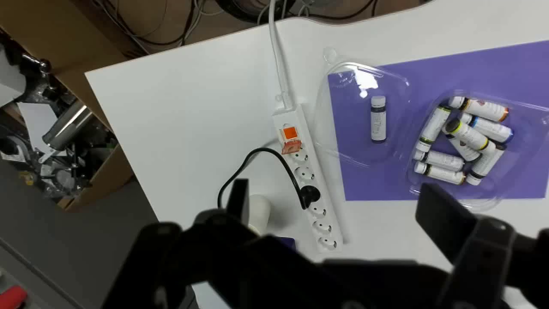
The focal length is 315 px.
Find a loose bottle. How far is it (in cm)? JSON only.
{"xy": [379, 120], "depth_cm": 52.4}
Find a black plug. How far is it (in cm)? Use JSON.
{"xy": [310, 195], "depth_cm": 60.9}
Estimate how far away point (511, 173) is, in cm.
52.9
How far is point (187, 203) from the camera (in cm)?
77.4
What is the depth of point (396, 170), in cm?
58.5
